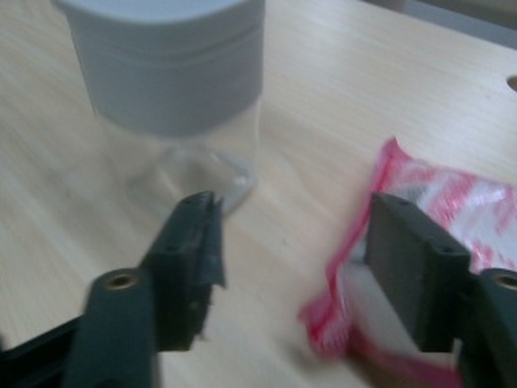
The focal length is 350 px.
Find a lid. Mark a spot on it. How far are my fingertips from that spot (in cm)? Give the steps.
Where the fingertips would meet: at (287, 214), depth ≈ 11.2 cm
Lid: at (154, 26), depth ≈ 12.0 cm
Ahead = object depth - fingertip depth = 12.0 - 11.2 = 0.8 cm
Right of the fingertips ≈ -4.5 cm
Down from the fingertips ≈ -6.4 cm
Distance = √(ahead² + right² + down²) = √(0.8² + (-4.5)² + (-6.4)²) = 7.9 cm
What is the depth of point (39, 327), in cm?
16.4
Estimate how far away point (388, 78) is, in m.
0.346
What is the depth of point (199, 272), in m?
0.075
